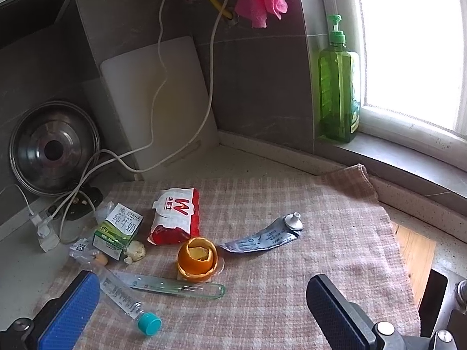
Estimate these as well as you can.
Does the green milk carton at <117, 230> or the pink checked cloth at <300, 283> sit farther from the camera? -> the green milk carton
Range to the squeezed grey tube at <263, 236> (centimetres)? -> 44.0 centimetres
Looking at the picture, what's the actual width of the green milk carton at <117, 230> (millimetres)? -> 70 millimetres
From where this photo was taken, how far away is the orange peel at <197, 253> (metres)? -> 0.400 metres
